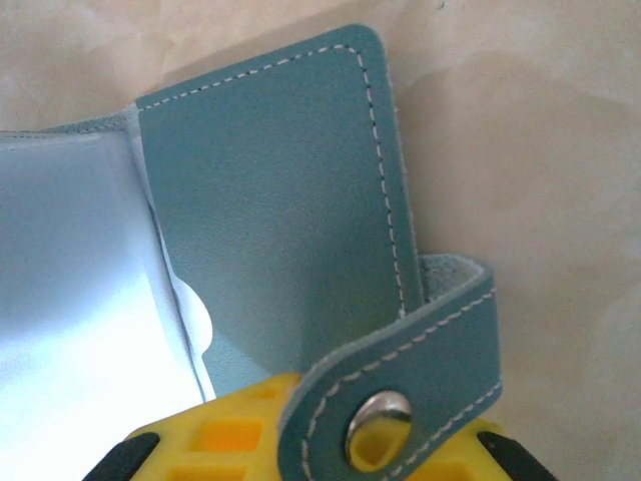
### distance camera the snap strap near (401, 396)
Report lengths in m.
Approx. 0.054 metres

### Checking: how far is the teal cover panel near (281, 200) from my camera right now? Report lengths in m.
Approx. 0.074 metres

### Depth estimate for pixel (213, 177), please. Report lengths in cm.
Approx. 8.0 centimetres

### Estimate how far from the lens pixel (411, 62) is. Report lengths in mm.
Approx. 69 millimetres

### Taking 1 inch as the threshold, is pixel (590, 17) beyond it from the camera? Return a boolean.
True

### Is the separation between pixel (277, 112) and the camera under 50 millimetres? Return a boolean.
False

